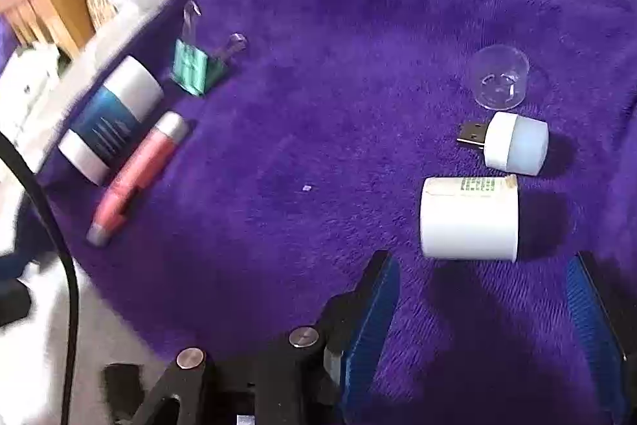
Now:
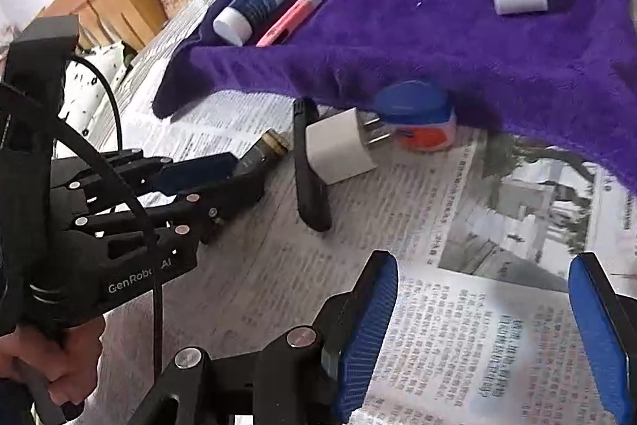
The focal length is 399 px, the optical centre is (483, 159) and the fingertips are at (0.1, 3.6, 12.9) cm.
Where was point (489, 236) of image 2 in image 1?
out of view
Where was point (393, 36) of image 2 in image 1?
[265, 252]
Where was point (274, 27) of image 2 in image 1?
[122, 177]
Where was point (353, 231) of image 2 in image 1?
out of view
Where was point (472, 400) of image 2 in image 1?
out of view
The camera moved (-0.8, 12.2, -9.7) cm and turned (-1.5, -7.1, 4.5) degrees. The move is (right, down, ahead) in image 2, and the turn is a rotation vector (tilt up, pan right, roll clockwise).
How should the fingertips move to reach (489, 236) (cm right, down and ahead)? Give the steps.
Same point in image 1: out of view, so can't triangulate
Depth by eye ≈ 17.0 cm
Right of the camera = (x − centre x) × depth / focal length = (489 − 483) × 17.0 / 399 = 0.3 cm
Down from the camera = (y − centre y) × depth / focal length = (236 − 159) × 17.0 / 399 = 3.3 cm
Offset = (right, down, depth) − fingertips = (0.3, 3.3, 17.0) − (0.1, 3.6, 12.9) = (0.2, -0.3, 4.1) cm
Between the fingers? no
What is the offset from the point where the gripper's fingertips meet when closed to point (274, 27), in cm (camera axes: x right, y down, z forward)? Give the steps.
Same point in image 1: (122, 177)
Lens distortion: too large to triangulate
Depth by eye ≈ 26.6 cm
Right of the camera ≈ -16.2 cm
Down from the camera ≈ -10.2 cm
Offset = (right, down, depth) − fingertips = (-16.2, -10.2, 26.6) − (0.1, 3.6, 12.9) = (-16.3, -13.8, 13.7) cm
Between the fingers? no
